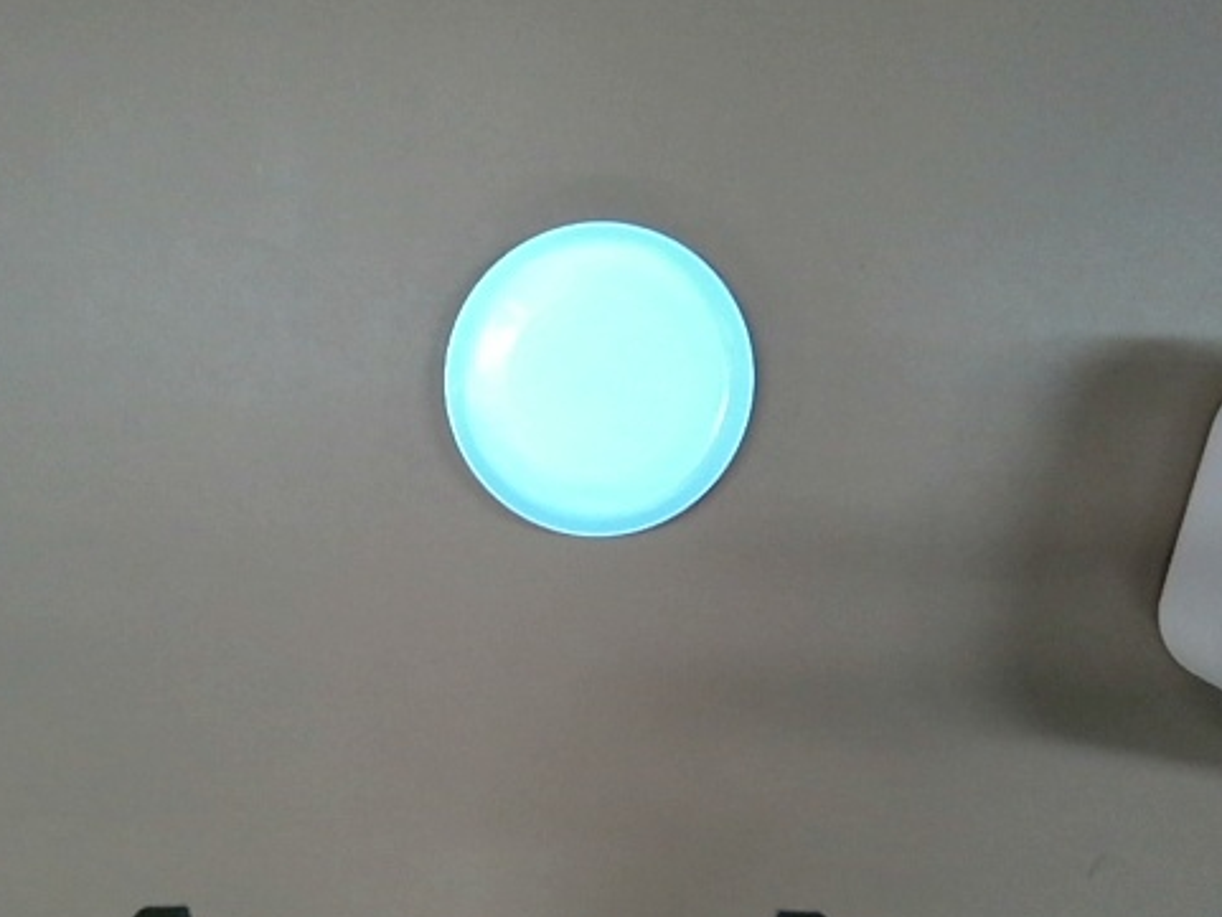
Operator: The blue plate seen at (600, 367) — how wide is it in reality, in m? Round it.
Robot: About 0.19 m.
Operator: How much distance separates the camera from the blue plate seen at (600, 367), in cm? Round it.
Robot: About 60 cm.
